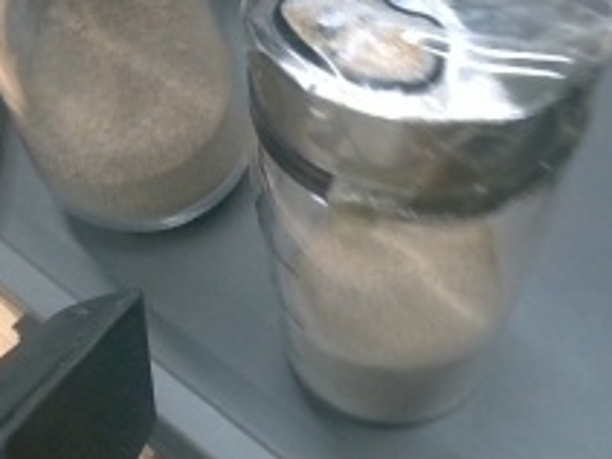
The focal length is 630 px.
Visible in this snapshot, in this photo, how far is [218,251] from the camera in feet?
0.647

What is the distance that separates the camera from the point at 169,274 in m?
0.192

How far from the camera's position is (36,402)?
2.65 inches

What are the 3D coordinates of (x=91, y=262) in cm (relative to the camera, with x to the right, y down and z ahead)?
(-6.4, 1.1, 19.7)

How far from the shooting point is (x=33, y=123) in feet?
0.569

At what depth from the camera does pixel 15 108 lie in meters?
0.175

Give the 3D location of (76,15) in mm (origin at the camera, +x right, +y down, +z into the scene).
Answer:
(-51, -47, 149)

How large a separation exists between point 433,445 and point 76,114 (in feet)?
0.405

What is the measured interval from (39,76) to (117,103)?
18 millimetres

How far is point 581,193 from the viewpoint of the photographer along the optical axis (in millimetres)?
206

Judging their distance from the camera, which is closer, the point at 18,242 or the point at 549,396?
the point at 549,396

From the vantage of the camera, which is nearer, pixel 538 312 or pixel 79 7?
pixel 79 7

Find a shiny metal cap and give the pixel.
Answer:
(407,175)

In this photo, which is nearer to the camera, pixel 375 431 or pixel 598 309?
pixel 375 431

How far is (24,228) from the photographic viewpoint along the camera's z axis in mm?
205

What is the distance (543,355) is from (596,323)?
21 millimetres

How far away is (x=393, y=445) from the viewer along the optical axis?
157 millimetres

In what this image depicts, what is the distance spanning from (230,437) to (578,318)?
0.348 feet
